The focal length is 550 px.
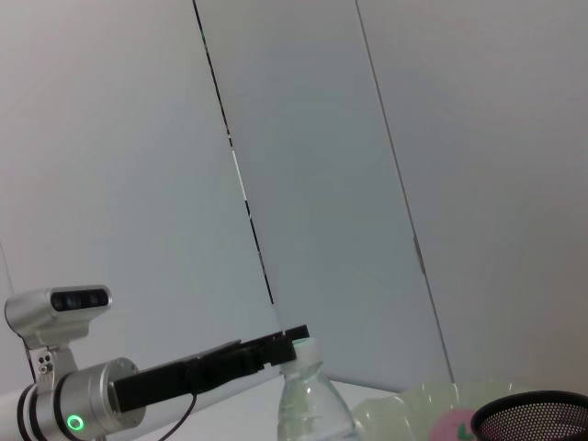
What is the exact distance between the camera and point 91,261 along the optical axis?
88.9cm

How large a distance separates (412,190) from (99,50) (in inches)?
22.63

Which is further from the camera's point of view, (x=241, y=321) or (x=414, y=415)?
(x=241, y=321)

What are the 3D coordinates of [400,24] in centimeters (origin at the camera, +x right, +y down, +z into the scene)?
(11.3, -22.4, 63.6)

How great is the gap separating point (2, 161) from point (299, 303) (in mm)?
515

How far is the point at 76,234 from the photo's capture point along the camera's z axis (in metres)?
0.880

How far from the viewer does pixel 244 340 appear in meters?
1.009

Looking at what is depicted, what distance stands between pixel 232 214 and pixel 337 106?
1.132 feet

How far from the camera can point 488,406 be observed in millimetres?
407

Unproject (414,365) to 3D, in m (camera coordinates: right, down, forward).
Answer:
(0.155, 0.194, 0.755)

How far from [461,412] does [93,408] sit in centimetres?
33.2

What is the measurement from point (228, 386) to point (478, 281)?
1.762 ft

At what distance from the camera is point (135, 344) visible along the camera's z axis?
0.915m

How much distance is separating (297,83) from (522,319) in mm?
449

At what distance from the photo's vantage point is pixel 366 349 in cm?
83.6

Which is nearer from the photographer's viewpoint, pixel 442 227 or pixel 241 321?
pixel 442 227

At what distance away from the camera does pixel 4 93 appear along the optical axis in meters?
0.842

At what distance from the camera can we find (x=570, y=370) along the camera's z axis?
56.3cm

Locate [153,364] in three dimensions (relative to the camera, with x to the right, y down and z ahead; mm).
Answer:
(-242, 236, 927)

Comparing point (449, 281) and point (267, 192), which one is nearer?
point (449, 281)

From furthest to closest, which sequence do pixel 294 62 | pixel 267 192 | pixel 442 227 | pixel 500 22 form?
pixel 267 192, pixel 294 62, pixel 442 227, pixel 500 22

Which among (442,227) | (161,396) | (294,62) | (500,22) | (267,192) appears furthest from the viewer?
(267,192)

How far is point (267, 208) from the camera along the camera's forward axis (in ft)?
3.195
